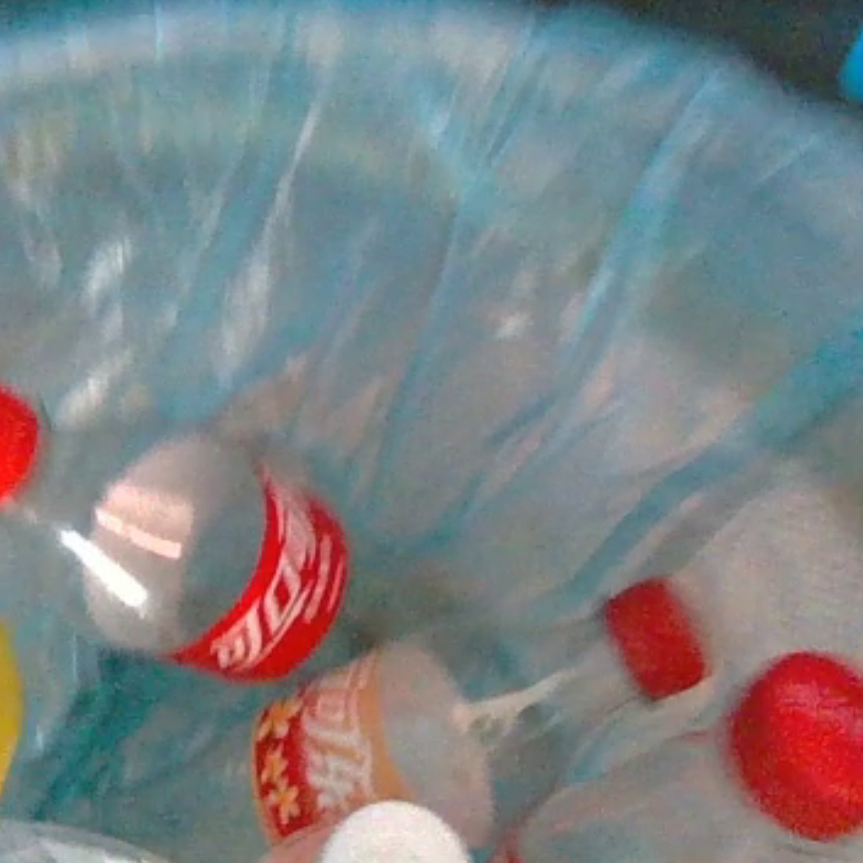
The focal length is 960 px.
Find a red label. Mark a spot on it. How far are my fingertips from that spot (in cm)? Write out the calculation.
Where the fingertips would meet: at (440, 673), depth ≈ 9.3 cm
Red label: at (289, 605), depth ≈ 27.0 cm
Forward = object depth - fingertip depth = 27.0 - 9.3 = 17.7 cm
Right of the fingertips ≈ -4.0 cm
Down from the fingertips ≈ 4.6 cm
Straight-line distance = √(forward² + right² + down²) = √(17.7² + (-4.0)² + 4.6²) = 18.7 cm
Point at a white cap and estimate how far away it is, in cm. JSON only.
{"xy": [392, 861], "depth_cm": 17.9}
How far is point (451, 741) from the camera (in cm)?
27.0
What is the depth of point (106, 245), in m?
0.21
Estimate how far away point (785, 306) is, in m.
0.19
